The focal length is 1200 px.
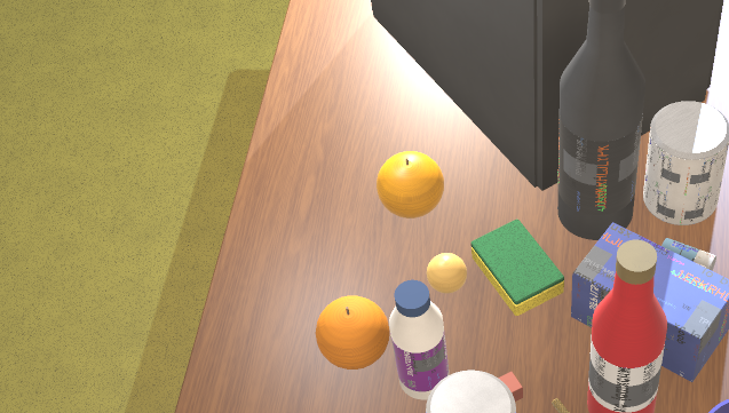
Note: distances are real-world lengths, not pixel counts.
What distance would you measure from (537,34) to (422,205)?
0.220 meters

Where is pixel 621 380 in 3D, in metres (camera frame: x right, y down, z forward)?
(0.215, 0.145, 0.997)

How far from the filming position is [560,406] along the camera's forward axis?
3.550 ft

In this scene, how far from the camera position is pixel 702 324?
3.426 ft

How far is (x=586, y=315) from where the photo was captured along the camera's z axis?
44.48 inches

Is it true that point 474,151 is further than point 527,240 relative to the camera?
Yes

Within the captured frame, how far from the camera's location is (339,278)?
121.1 cm

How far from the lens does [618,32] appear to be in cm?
101.7

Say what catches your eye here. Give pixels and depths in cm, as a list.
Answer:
- bottle [418,340]: 103.6 cm

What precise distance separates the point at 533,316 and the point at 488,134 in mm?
235

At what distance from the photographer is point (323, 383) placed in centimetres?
113.7

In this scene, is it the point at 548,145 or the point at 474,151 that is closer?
the point at 548,145

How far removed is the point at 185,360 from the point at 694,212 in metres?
1.207

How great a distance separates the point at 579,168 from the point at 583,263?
3.65 inches

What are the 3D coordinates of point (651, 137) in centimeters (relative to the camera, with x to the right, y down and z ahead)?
(27.4, -6.5, 114.3)

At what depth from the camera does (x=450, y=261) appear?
1160 mm

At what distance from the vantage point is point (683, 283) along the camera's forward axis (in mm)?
1073
